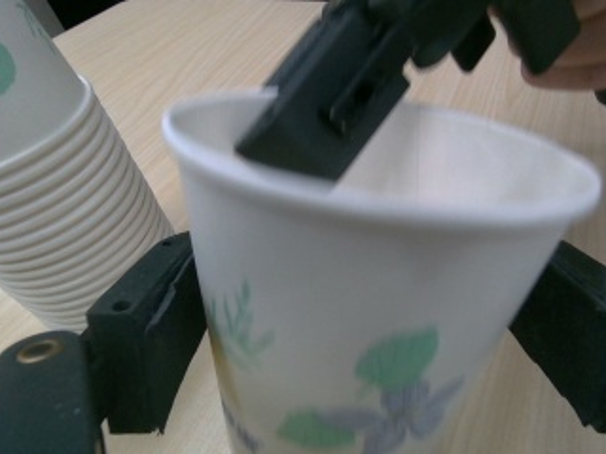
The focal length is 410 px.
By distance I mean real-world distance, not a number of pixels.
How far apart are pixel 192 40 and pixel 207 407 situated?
1.294 ft

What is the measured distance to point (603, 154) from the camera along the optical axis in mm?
234

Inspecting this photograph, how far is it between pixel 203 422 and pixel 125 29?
19.17 inches

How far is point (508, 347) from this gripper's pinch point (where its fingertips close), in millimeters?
99

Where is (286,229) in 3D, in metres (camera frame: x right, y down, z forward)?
(-0.002, 0.000, 0.060)

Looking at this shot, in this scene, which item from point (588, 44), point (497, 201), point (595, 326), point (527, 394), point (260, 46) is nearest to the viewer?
point (595, 326)

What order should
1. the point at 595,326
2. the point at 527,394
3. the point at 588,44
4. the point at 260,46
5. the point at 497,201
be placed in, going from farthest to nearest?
the point at 260,46 → the point at 527,394 → the point at 588,44 → the point at 497,201 → the point at 595,326

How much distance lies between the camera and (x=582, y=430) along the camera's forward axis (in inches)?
5.59

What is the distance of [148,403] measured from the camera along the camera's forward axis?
0.067 meters

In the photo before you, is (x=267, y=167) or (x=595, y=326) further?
(x=267, y=167)

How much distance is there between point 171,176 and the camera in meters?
0.279

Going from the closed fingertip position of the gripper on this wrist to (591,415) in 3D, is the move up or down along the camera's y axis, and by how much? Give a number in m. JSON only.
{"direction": "down", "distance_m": 0.025}

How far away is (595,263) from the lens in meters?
0.077

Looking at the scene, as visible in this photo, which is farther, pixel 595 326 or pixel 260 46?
pixel 260 46

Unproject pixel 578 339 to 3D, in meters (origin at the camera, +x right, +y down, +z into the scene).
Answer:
(0.048, 0.020, 0.070)

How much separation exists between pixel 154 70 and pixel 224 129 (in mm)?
360

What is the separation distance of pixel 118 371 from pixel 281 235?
0.111ft

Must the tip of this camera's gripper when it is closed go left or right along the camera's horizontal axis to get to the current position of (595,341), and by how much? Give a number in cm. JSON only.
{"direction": "right", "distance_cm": 3.6}

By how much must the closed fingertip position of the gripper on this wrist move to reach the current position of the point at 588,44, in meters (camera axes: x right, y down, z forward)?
(0.072, -0.062, 0.006)

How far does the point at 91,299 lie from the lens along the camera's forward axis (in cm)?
17.2

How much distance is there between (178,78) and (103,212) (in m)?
0.262

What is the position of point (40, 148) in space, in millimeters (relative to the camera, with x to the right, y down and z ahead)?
(-83, -25, 131)

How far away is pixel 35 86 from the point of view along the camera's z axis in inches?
5.04

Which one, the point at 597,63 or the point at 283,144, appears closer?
the point at 283,144

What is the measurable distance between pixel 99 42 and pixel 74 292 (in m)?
0.417

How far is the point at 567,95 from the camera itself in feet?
0.914

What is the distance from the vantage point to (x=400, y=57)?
8.8 centimetres
